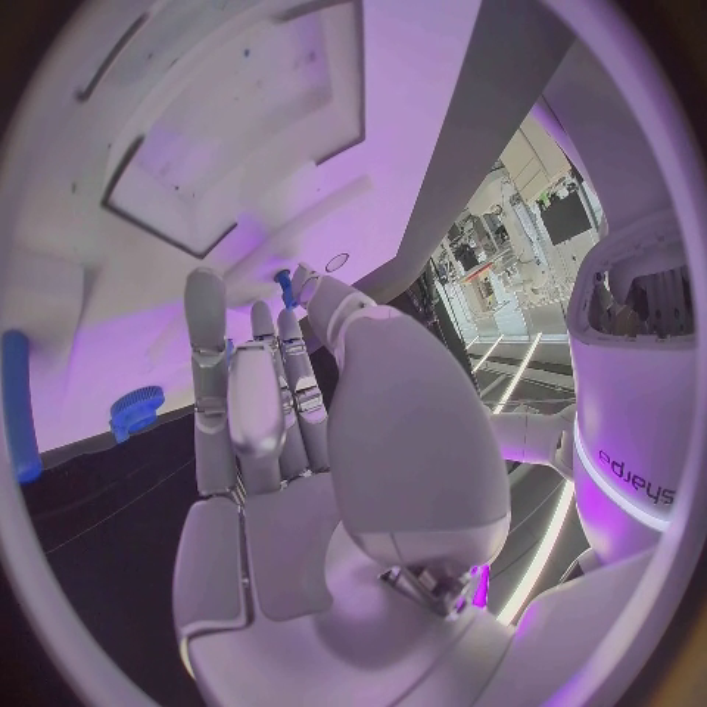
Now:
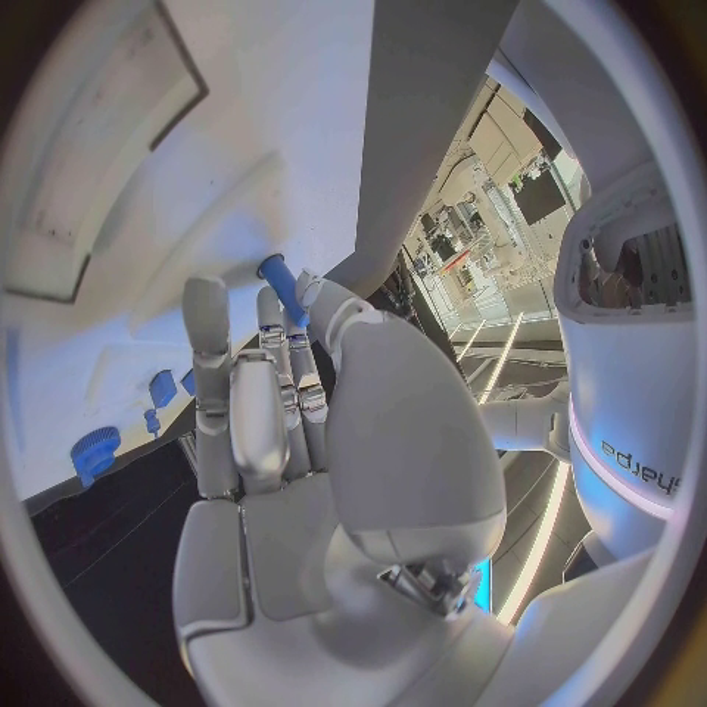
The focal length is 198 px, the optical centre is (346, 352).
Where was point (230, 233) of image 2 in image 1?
[317, 230]
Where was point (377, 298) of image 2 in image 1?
[402, 301]
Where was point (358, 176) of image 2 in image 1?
[414, 196]
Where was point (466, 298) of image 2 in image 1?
[485, 310]
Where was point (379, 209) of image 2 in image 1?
[422, 223]
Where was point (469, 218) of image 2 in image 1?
[494, 230]
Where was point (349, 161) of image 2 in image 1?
[412, 185]
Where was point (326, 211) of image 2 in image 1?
[385, 221]
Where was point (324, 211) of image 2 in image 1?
[384, 221]
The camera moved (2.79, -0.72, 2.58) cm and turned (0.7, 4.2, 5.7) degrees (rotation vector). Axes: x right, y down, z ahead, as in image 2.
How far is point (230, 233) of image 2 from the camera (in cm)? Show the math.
In image 1: (317, 230)
Lens distortion: too large to triangulate
Depth by eye: about 8.4 cm
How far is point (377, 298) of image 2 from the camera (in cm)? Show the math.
In image 1: (402, 301)
Lens distortion: too large to triangulate
Depth by eye: about 68.5 cm
